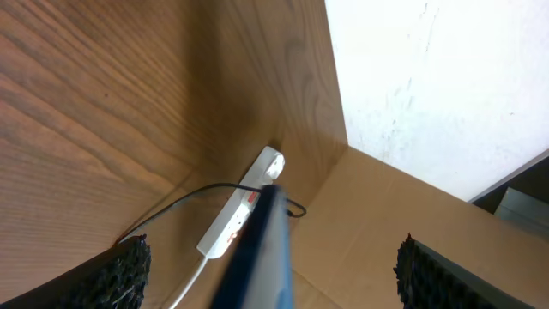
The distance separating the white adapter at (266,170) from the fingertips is 36.2 centimetres.
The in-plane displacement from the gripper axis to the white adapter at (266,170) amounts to 1.7 centimetres to the left and 15.2 centimetres down.
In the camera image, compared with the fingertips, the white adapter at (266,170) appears higher.
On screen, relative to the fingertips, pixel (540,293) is lower.
